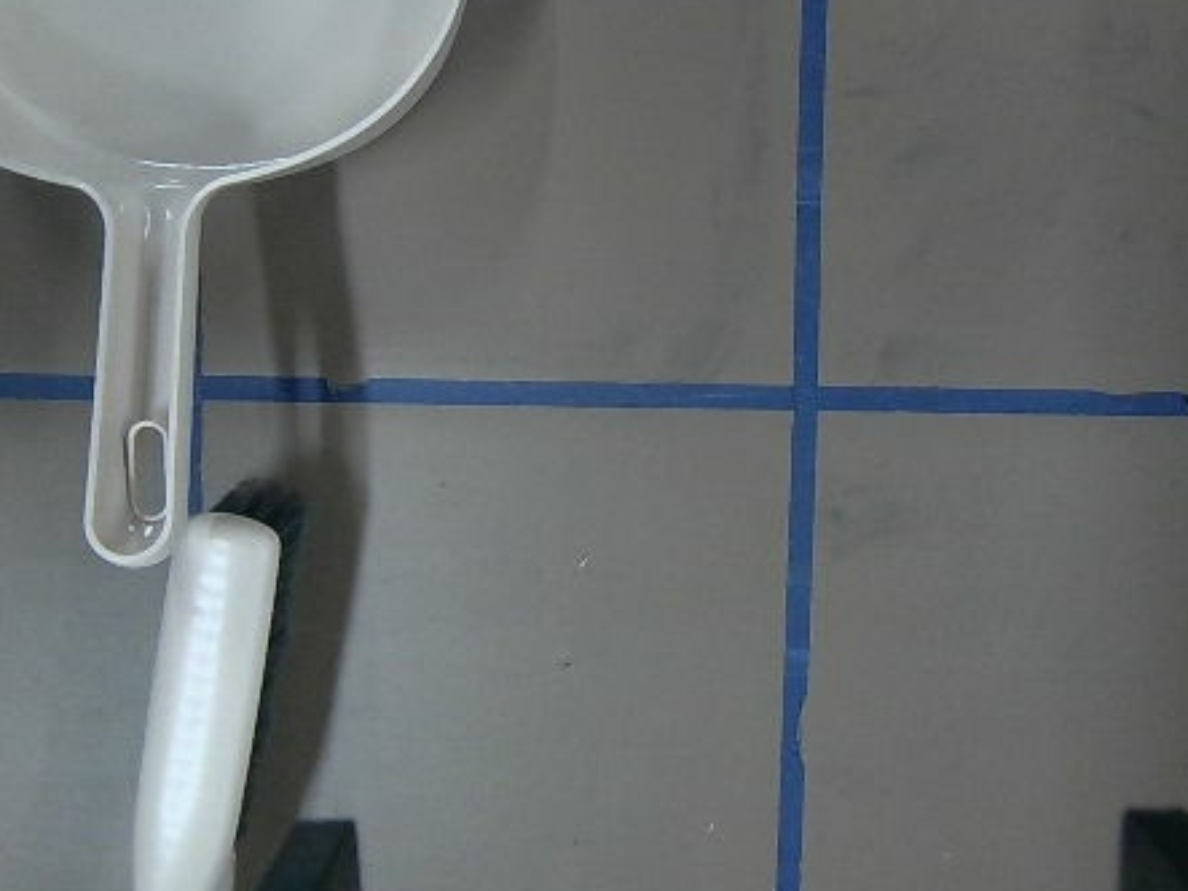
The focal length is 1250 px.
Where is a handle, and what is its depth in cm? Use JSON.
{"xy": [140, 420], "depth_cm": 41.7}
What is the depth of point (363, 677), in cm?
50.1
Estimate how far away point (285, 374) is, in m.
0.49
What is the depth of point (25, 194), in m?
0.49
